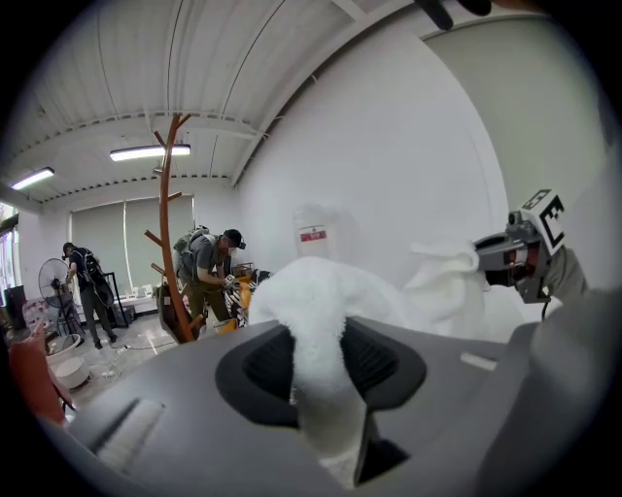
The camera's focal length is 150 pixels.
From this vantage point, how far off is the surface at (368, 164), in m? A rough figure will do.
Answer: 0.82
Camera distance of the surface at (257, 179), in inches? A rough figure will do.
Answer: 86
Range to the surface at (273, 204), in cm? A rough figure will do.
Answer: 185
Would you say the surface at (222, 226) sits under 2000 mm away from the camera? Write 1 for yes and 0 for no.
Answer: 0
